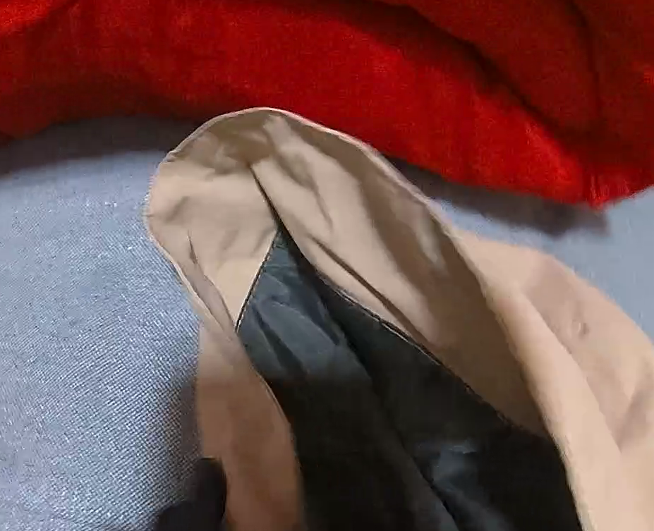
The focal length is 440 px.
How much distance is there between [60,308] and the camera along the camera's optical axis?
0.131 metres

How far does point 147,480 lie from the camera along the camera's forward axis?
4.30 inches

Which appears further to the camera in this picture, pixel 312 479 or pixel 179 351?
pixel 179 351

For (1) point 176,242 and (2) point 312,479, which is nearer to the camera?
(2) point 312,479

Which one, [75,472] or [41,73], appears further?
[41,73]

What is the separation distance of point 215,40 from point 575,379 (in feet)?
0.476

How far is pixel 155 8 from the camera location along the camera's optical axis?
0.399 feet

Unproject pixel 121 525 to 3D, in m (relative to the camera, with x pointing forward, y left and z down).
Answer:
(0.100, 0.060, 0.075)

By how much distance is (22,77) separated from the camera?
0.429 ft

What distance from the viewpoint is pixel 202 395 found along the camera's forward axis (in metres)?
0.118

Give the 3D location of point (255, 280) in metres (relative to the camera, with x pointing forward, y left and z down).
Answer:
(0.137, 0.023, 0.005)

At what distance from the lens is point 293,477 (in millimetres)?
104

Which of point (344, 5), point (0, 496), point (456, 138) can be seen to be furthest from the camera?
point (456, 138)

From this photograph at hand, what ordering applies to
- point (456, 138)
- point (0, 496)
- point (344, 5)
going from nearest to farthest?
1. point (0, 496)
2. point (344, 5)
3. point (456, 138)

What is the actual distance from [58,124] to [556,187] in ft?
0.730

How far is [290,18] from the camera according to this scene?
0.437ft

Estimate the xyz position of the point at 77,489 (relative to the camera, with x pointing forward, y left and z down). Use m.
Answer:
(0.102, 0.075, 0.066)

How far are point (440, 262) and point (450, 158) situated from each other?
0.089m

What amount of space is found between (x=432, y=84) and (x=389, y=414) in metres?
0.118

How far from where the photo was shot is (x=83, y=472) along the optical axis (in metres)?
0.105

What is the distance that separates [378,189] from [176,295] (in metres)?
0.081

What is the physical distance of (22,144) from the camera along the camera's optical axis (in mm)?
167

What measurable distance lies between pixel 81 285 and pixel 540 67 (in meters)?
0.187
